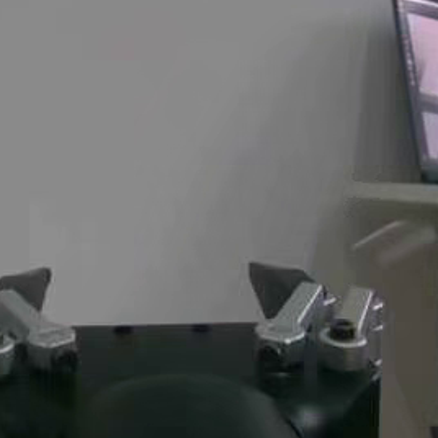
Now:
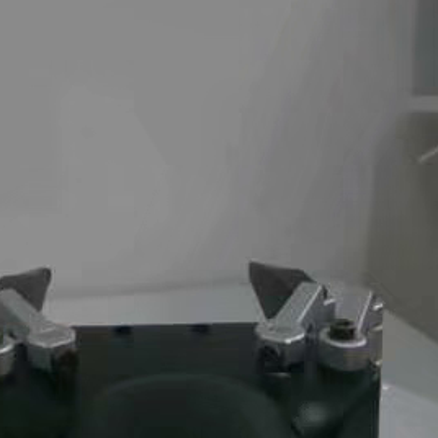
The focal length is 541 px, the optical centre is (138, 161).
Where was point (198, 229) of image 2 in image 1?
[125, 291]
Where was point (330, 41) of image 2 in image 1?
[277, 119]
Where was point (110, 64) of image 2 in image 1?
[56, 108]
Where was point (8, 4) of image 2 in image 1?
out of view
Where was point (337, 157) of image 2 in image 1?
[274, 234]
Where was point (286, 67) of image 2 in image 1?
[232, 138]
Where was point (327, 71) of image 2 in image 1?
[272, 147]
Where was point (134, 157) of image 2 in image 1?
[68, 207]
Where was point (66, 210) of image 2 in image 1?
out of view
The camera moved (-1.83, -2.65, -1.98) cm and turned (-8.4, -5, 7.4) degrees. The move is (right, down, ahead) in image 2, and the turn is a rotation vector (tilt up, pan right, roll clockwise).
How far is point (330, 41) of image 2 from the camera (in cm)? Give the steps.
Same point in image 1: (277, 119)
Lens distortion: small
With the camera's turn undone = (277, 119) rotated by (8.4, 5, -7.4) degrees = (321, 14)
Disparity in y = 14 - 41 = -27 px
Pixels from centre = 14 - 161 = -147 px
Depth = (focal length * move down - pixels from centre * move ahead) / disparity = (541 * (-2.65) - (-147) * (-1.98)) / (-27) = (-1433.65 - 291.06) / (-27) = -1724.71 / (-27) = 63.9 cm
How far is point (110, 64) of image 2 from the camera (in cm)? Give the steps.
Same point in image 1: (56, 108)
Lens distortion: small
With the camera's turn undone = (56, 108) rotated by (8.4, 5, -7.4) degrees = (91, 36)
Disparity in y = 36 - 64 = -28 px
Pixels from centre = 36 - 161 = -125 px
Depth = (focal length * move down - pixels from centre * move ahead) / disparity = (541 * (-2.65) - (-125) * (-1.98)) / (-28) = (-1433.65 - 247.5) / (-28) = -1681.15 / (-28) = 60.0 cm
